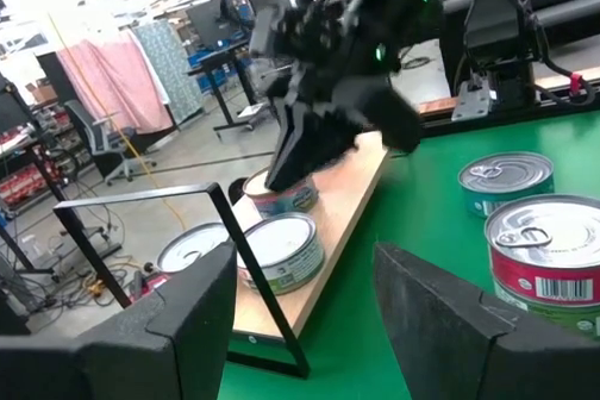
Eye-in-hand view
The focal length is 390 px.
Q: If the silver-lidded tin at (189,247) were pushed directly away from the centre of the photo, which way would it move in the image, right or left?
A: Left.
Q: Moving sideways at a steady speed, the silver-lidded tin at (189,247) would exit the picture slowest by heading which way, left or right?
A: Right.
